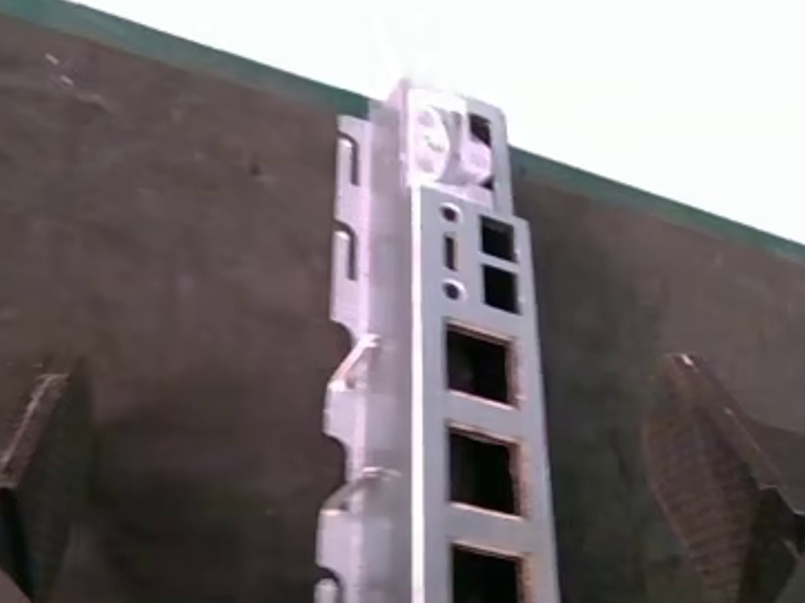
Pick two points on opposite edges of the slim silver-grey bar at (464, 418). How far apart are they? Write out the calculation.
Actual span ≈ 4.1 cm
Edges: (323, 418), (545, 418)
Span in pixels = 545 - 323 = 222 px
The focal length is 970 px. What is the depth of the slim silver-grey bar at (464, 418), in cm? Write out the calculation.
Distance from the camera = focal length * actual span / span in pixels = 970 * 4.1 / 222 = 17.9 cm
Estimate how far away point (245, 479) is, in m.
0.172
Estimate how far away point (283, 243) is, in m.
0.198
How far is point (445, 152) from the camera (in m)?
0.204
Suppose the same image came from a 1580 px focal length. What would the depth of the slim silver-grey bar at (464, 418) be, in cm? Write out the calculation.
Distance from the camera = focal length * actual span / span in pixels = 1580 * 4.1 / 222 = 29.2 cm
